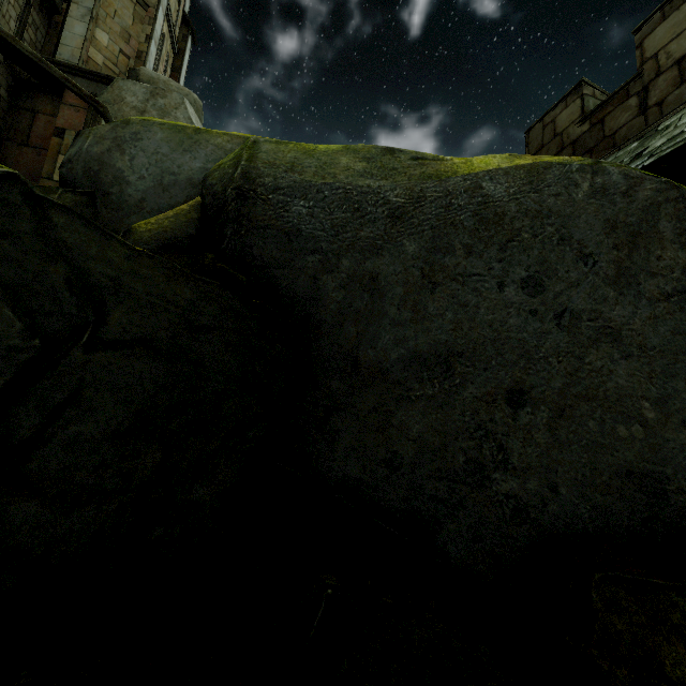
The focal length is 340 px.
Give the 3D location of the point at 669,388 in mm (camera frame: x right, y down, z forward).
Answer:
(2699, 377, 2836)

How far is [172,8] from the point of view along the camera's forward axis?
1686cm

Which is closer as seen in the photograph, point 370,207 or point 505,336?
point 505,336

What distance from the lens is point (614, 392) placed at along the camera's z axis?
287cm

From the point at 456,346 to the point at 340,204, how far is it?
1709mm

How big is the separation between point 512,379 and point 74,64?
16136 millimetres

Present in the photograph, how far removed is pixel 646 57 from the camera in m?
5.14

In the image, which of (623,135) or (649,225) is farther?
(623,135)

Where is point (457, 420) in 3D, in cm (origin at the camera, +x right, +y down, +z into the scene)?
(100, 68, 301)

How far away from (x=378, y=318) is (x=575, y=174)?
2.21m

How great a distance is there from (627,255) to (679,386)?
3.84 feet

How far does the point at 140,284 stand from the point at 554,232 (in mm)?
3295

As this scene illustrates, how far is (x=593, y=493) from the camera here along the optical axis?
2748 mm

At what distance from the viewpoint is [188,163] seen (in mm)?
4727

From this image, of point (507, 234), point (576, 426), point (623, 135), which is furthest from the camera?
point (623, 135)

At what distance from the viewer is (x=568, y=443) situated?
9.30ft

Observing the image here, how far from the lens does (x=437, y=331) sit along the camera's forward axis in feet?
10.3

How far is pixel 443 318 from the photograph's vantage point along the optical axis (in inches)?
124

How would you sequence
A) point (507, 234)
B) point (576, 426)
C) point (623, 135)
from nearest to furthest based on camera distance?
1. point (576, 426)
2. point (507, 234)
3. point (623, 135)

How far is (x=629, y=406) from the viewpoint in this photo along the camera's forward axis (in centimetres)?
284

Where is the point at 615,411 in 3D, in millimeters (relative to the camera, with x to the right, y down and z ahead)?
(2260, 564, 2842)

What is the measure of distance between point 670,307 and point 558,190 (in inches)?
54.4

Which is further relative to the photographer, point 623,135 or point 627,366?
point 623,135
